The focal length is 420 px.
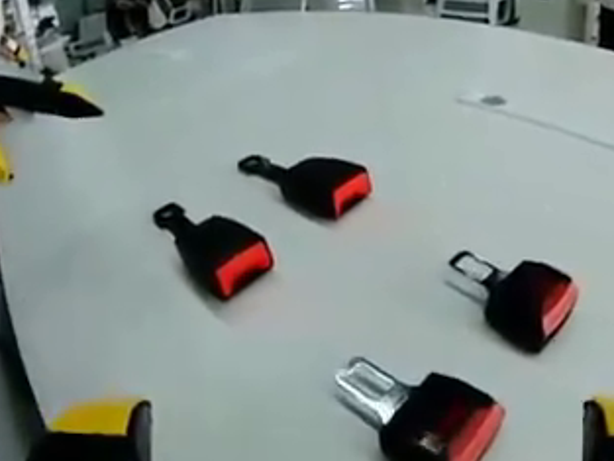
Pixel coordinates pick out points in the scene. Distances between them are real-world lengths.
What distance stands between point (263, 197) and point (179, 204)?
0.291 feet

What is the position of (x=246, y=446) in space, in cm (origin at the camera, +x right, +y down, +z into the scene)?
(-3.5, 11.5, 19.9)

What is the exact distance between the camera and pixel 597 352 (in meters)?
0.199

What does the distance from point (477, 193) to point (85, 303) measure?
0.353 metres

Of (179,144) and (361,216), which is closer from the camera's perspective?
(361,216)

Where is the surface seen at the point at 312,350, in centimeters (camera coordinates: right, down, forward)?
(0.3, 7.3, 24.4)

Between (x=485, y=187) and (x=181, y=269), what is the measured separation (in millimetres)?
275

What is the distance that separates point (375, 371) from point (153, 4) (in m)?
6.212

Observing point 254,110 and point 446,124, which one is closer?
point 446,124

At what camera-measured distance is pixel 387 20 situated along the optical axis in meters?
1.088

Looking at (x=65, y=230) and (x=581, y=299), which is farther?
(x=65, y=230)

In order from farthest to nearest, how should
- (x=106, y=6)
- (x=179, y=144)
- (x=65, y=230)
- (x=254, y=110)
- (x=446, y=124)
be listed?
1. (x=106, y=6)
2. (x=254, y=110)
3. (x=179, y=144)
4. (x=446, y=124)
5. (x=65, y=230)

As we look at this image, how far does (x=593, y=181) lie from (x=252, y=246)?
1.079ft

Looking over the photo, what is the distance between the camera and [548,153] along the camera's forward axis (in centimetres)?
38.6

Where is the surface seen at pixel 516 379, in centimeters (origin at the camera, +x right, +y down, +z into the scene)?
(11.6, 8.6, 20.1)

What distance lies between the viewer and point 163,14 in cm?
511.3

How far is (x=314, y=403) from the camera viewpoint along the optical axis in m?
0.215

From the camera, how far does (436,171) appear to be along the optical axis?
385 mm

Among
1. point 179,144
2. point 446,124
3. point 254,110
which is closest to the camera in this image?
point 446,124

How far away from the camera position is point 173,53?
42.99 inches

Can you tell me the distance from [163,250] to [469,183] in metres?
0.282

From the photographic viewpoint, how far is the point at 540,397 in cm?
18.9

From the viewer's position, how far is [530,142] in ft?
1.349
